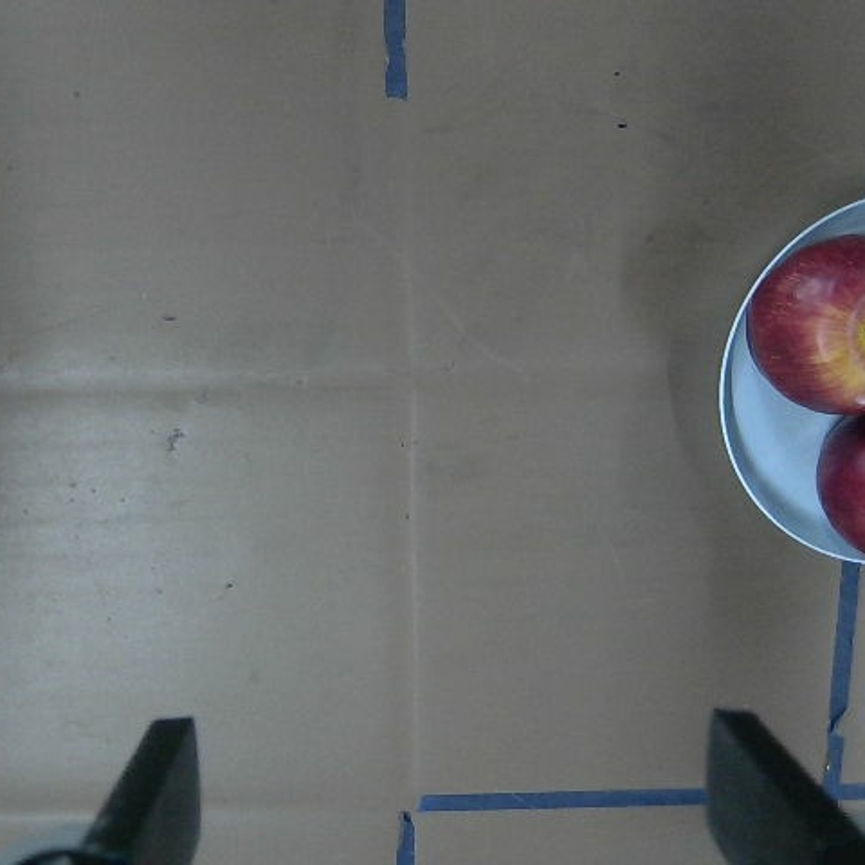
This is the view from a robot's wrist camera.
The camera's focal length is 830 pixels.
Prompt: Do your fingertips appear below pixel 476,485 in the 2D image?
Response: yes

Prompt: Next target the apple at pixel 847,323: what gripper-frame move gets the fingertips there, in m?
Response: 0.179 m to the right / 0.086 m up / 0.194 m forward

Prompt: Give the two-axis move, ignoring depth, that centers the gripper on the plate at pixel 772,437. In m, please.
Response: 0.179 m to the right / 0.032 m up

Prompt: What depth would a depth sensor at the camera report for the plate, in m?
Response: approximately 0.415 m

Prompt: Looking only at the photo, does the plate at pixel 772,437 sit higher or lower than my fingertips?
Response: higher

